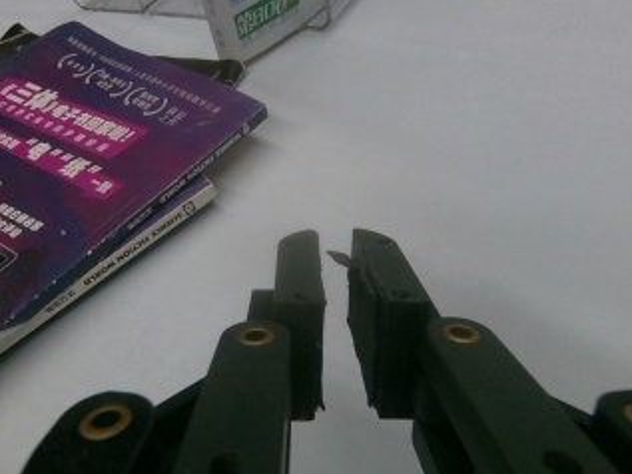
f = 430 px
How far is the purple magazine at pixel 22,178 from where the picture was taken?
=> 19.4 cm.
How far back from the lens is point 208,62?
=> 25.3 cm.
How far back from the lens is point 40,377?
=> 15.3 cm.
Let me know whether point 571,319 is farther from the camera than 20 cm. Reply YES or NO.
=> NO.
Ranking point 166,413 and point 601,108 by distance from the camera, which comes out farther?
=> Point 601,108.
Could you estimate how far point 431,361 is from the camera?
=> 6.8 cm.
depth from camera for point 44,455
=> 4.7 cm.
